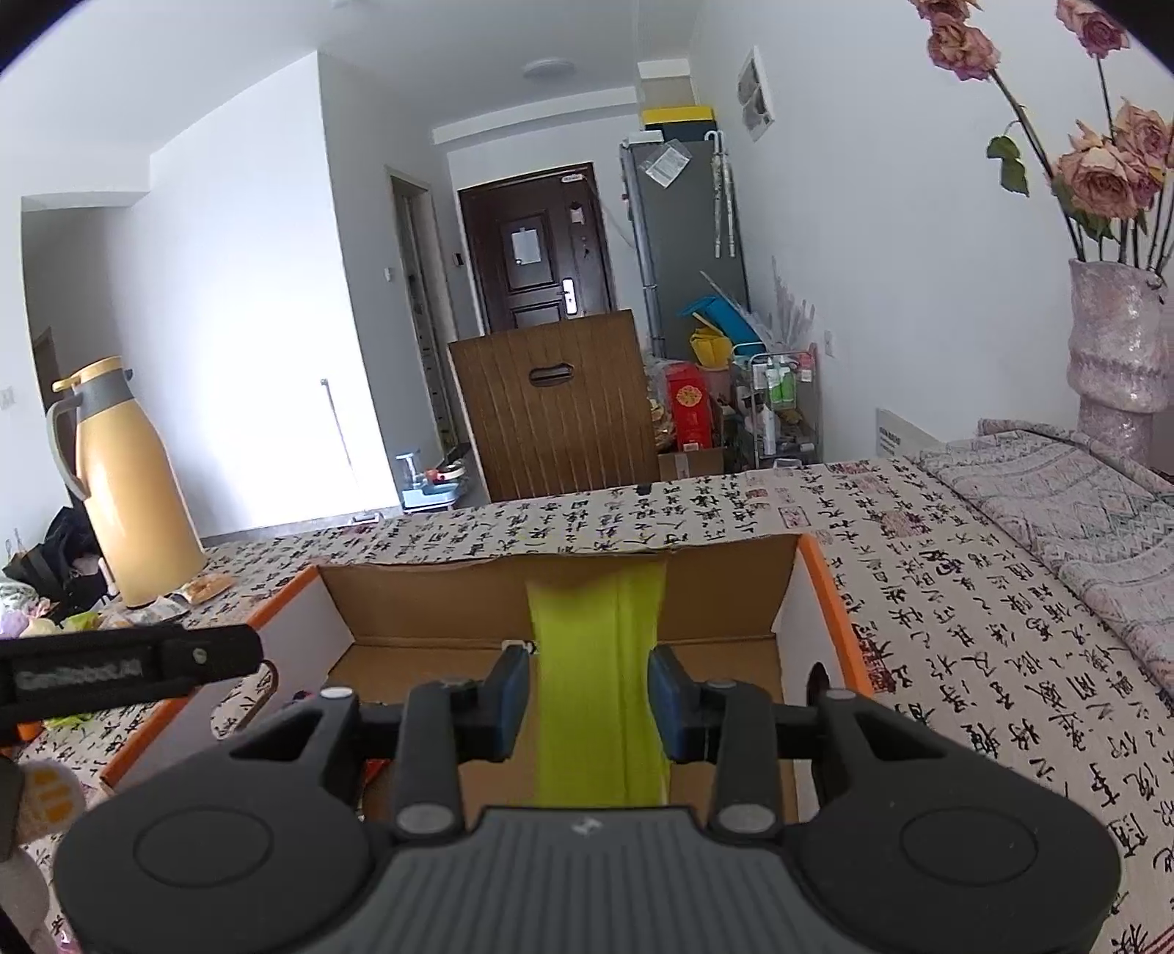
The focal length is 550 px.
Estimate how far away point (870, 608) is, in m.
0.314
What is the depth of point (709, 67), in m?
2.025
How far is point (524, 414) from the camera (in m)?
1.067
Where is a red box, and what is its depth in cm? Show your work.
Location: (687, 382)
Endpoints: (683, 363), (697, 449)
Size in the image = √((697 - 683)² + (449 - 363)²) = 87 px
Actual size ≈ 29.5 cm
Distance from the camera = focal length × actual size / size in the image = 550 × 29.5 / 87 = 186.5 cm
